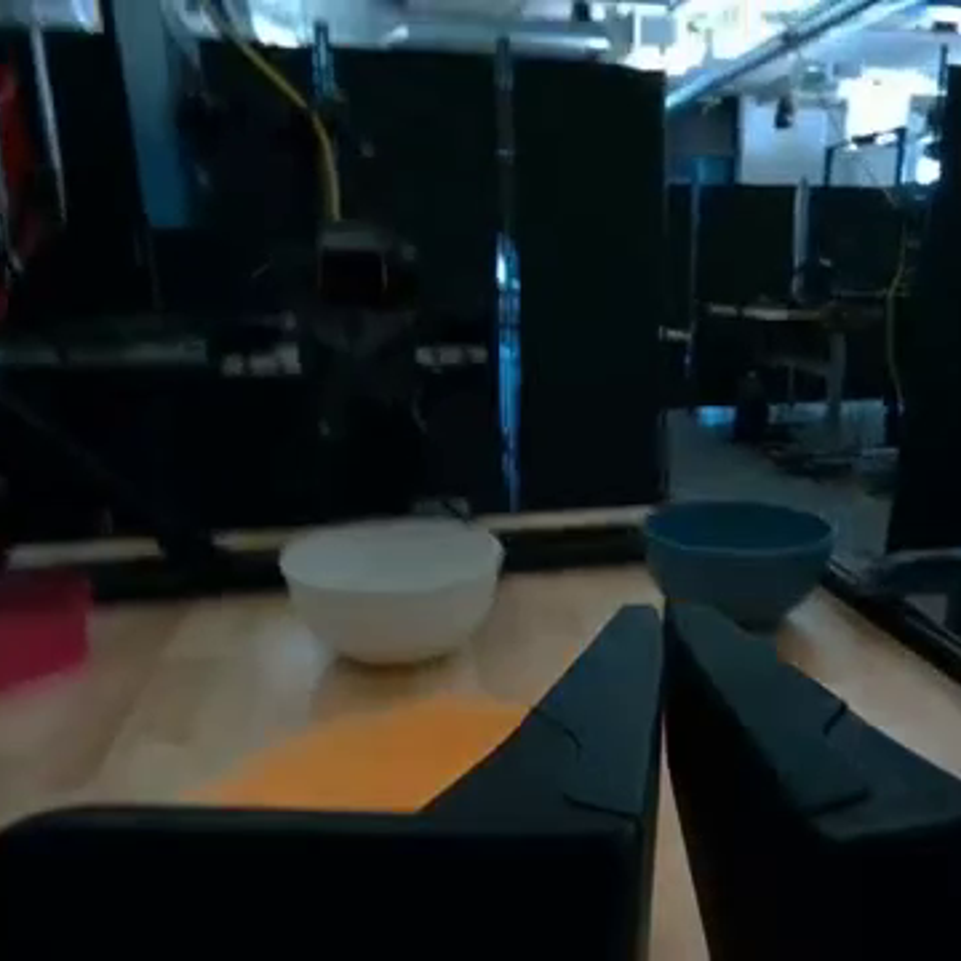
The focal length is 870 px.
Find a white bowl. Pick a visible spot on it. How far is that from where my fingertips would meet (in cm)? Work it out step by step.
Where the fingertips would meet: pixel (652, 637), depth: about 10.9 cm
White bowl: pixel (364, 599), depth: about 54.8 cm
Forward = object depth - fingertip depth = 54.8 - 10.9 = 43.9 cm
Right of the fingertips: about -13.9 cm
Down from the fingertips: about 5.1 cm
Total distance = sqrt(forward^2 + right^2 + down^2) = sqrt(43.9^2 + (-13.9)^2 + 5.1^2) = 46.3 cm
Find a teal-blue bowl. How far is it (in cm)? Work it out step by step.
Pixel: (708, 572)
Opposite edges: (648, 543), (821, 578)
Apparent size = sqrt((821 - 648)^2 + (578 - 543)^2) = 177 px
True size: about 12.7 cm
Distance = focal length * true size / apparent size = 870 * 12.7 / 177 = 62.4 cm
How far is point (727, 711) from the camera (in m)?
0.074
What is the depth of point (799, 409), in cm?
535.5
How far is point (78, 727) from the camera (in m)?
0.518
